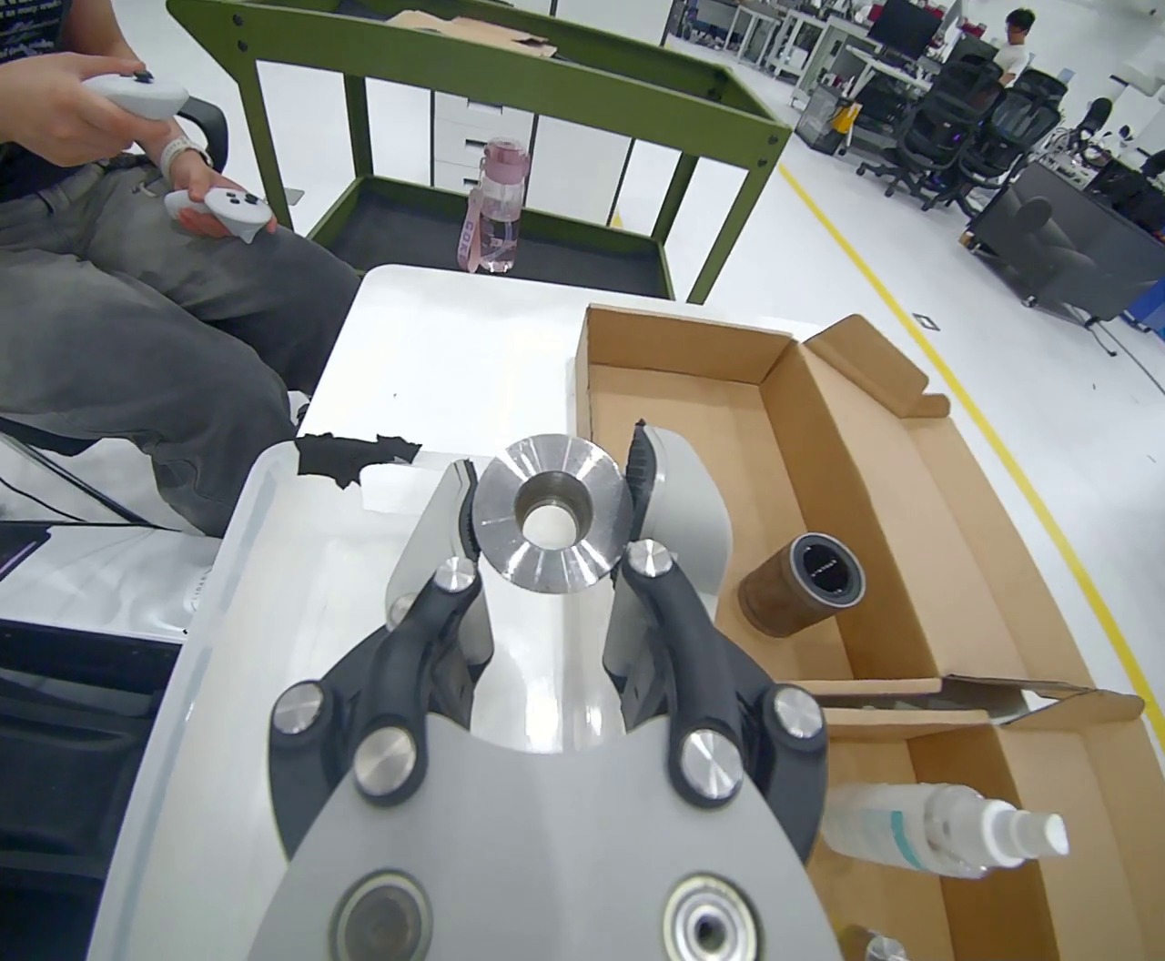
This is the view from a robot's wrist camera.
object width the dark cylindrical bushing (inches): 2.0
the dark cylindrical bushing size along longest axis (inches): 3.4
